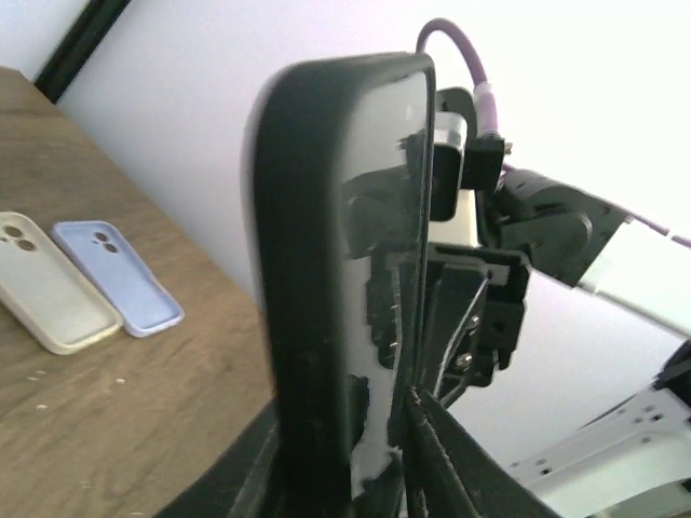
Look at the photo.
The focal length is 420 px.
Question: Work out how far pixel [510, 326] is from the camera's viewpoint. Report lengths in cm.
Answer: Pixel [510, 326] sits about 21 cm away.

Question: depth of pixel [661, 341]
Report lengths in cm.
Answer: Somewhere near 65 cm.

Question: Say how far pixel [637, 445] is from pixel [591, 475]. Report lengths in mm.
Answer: Around 46 mm.

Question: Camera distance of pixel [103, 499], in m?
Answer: Depth: 0.30 m.

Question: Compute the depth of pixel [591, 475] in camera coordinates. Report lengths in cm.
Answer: That's 36 cm.

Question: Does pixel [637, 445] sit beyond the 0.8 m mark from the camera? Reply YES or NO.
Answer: NO.

